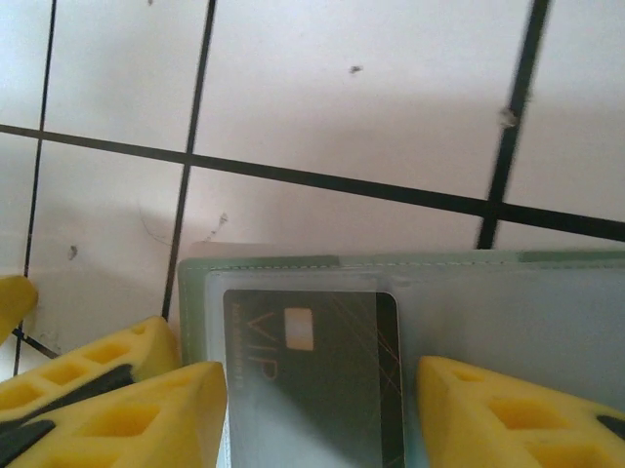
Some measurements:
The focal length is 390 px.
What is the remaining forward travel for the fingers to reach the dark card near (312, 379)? The dark card near (312, 379): 0.9 cm.
